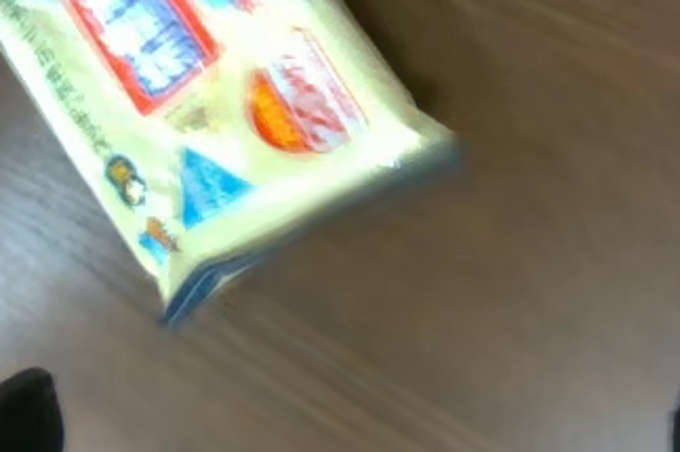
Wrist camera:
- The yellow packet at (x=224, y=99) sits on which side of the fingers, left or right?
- Left, judging by the image.
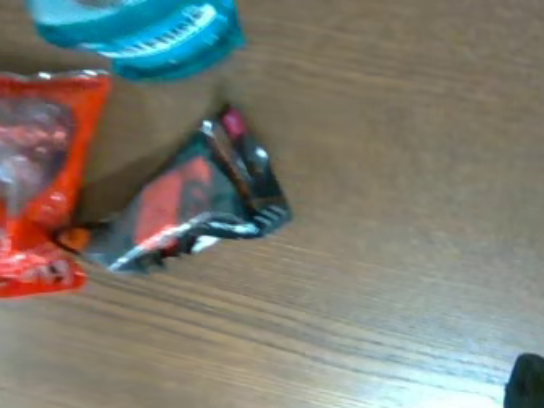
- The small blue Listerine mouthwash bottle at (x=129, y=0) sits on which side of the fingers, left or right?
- Left, judging by the image.
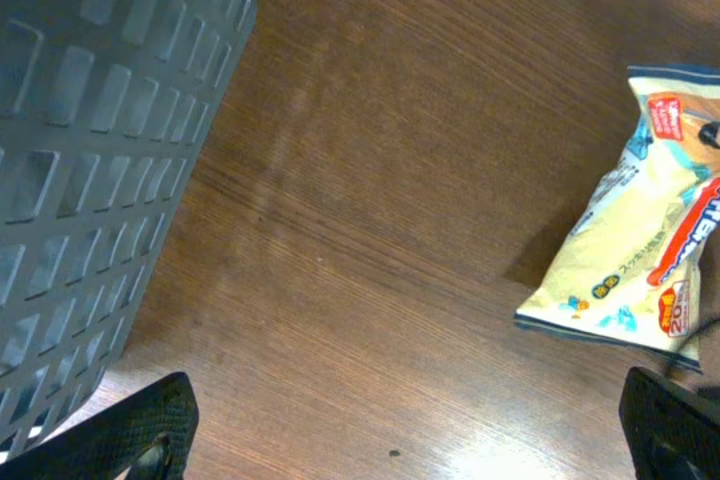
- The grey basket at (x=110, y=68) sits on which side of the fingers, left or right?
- Left, judging by the image.
